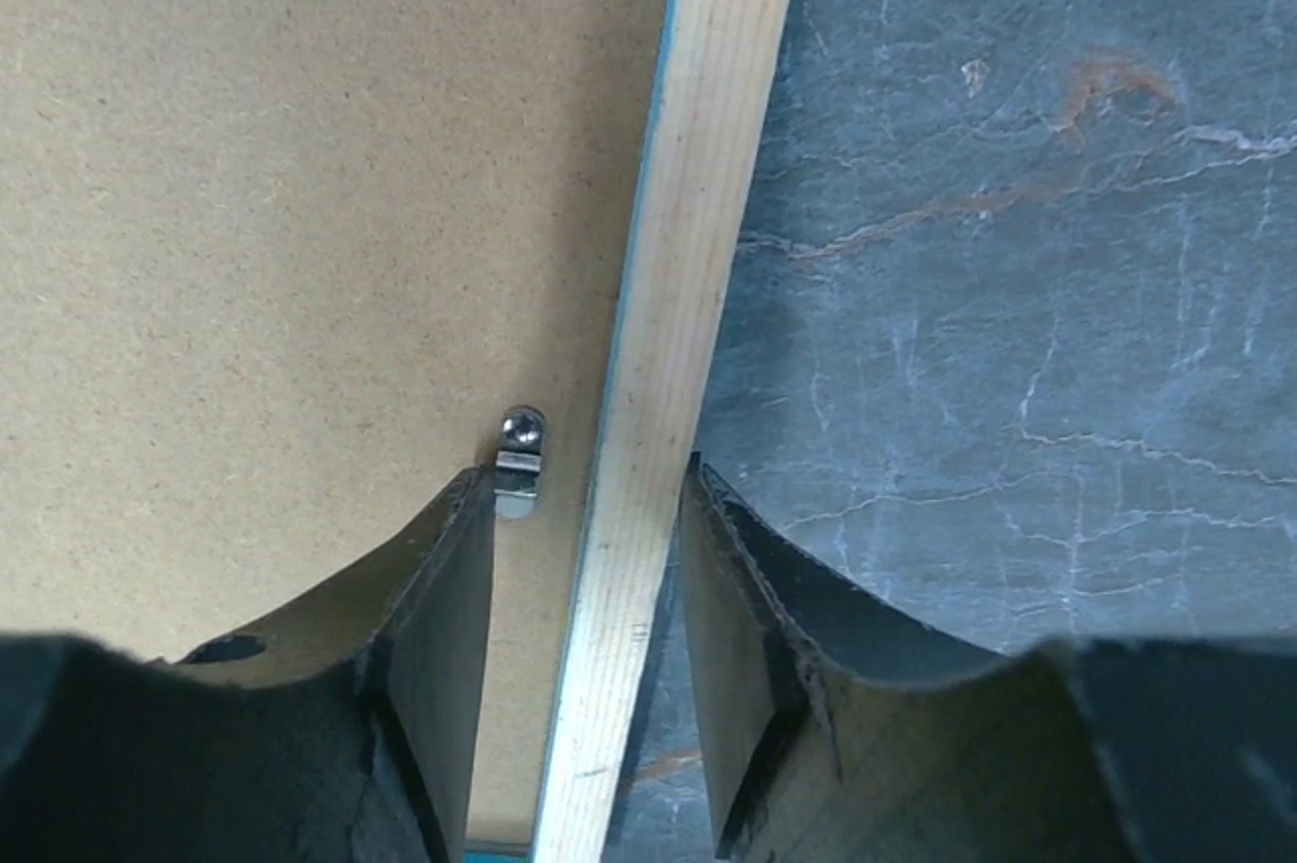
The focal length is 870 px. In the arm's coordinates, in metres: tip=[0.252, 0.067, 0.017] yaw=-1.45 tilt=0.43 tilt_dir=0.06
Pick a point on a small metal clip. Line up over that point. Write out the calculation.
Small metal clip: pixel (527, 422)
Where the gripper would land: (586, 482)
Offset right in the image ≈ -0.011 m
Offset up in the image ≈ 0.009 m
Image right, in the arm's axes = (cos(yaw), sin(yaw)) = (cos(-1.45), sin(-1.45)) = (0.121, -0.993)
Image up, in the arm's axes = (-sin(yaw), cos(yaw)) = (0.993, 0.121)
Move = offset right · image right + offset up · image up = -0.011 · (0.121, -0.993) + 0.009 · (0.993, 0.121) = (0.008, 0.012) m
Goal = tip + move = (0.252, 0.067) + (0.008, 0.012) = (0.260, 0.079) m
Length of the move = √(0.008² + 0.012²) = 0.014 m
Lined up before moving (within 0.02 m)? 0.014 < 0.02, so yes
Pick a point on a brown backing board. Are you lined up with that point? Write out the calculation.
Brown backing board: pixel (195, 159)
Where the gripper would land: (586, 482)
Offset right in the image ≈ -0.059 m
Offset up in the image ≈ 0.054 m
Image right, in the arm's axes = (cos(yaw), sin(yaw)) = (cos(-1.45), sin(-1.45)) = (0.121, -0.993)
Image up, in the arm's axes = (-sin(yaw), cos(yaw)) = (0.993, 0.121)
Move = offset right · image right + offset up · image up = -0.059 · (0.121, -0.993) + 0.054 · (0.993, 0.121) = (0.046, 0.065) m
Goal = tip + move = (0.252, 0.067) + (0.046, 0.065) = (0.298, 0.132) m
Length of the move = √(0.046² + 0.065²) = 0.080 m
Lined up (within 0.02 m)? 0.080 ≥ 0.02, so no
